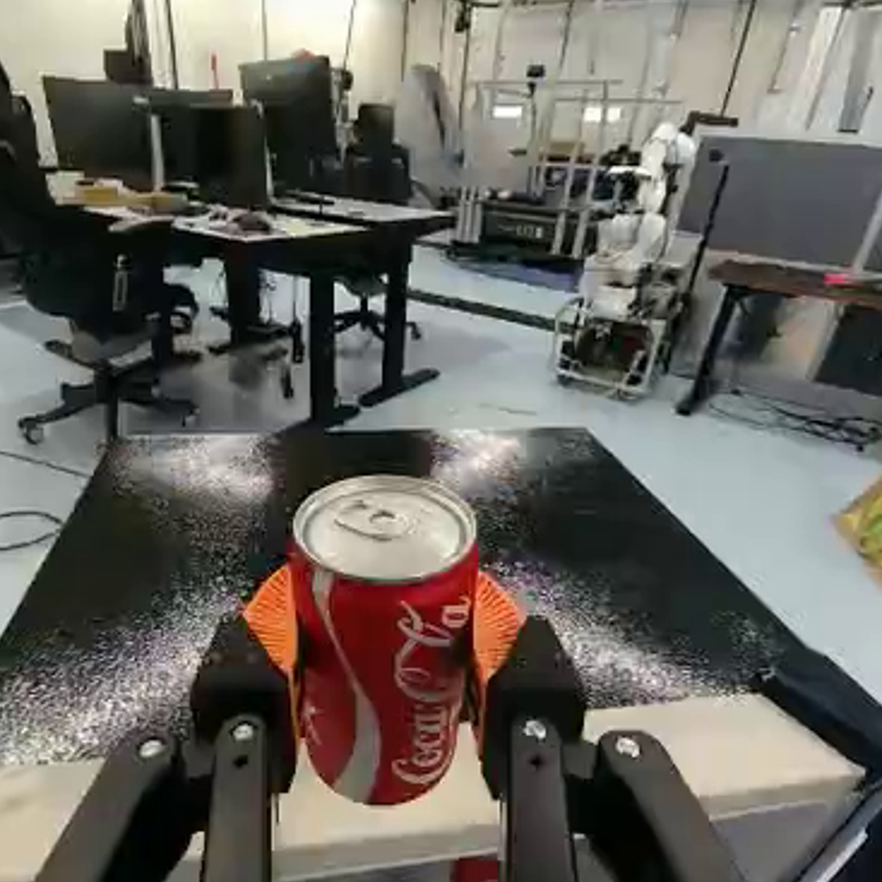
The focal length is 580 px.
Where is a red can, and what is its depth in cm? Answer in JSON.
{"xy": [380, 553], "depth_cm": 16.6}
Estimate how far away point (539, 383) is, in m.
3.091
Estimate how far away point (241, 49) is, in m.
5.760
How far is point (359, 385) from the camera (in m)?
2.853
